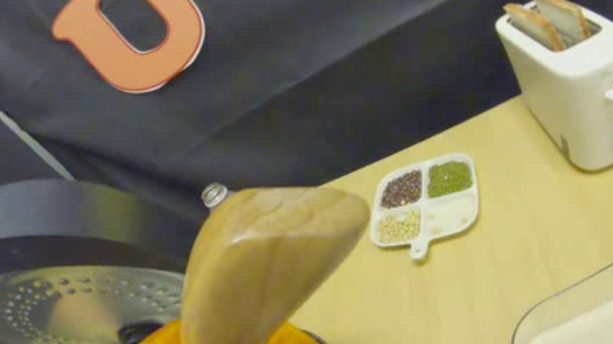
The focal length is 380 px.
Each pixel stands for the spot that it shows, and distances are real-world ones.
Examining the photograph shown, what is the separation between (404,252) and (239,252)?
43.8 cm

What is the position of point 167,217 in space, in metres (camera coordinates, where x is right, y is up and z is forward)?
(-0.068, -0.026, 0.173)

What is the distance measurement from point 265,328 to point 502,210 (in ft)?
1.426

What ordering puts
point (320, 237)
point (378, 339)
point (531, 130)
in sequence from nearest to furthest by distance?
point (320, 237)
point (378, 339)
point (531, 130)

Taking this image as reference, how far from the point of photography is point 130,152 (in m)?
0.702

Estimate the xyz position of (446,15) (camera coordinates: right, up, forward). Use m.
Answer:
(0.262, 0.299, 0.567)

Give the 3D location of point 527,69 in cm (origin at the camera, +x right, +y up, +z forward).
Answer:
(31.5, 15.1, 42.9)

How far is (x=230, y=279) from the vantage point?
2.97 inches

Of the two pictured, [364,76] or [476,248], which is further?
[364,76]

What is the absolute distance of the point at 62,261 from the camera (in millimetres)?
133

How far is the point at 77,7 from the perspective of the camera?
0.560 m

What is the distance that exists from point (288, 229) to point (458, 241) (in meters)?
0.421

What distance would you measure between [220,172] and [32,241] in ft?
2.099

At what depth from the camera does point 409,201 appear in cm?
52.9

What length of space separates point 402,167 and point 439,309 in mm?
303

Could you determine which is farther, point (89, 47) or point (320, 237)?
point (89, 47)

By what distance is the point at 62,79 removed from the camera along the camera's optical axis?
0.617 m

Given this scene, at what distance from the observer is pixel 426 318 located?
0.374 m

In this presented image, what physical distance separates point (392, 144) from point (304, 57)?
0.823ft

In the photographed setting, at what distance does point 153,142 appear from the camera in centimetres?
70.7

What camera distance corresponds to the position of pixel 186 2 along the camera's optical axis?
0.591 meters

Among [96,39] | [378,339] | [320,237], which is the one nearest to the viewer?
[320,237]
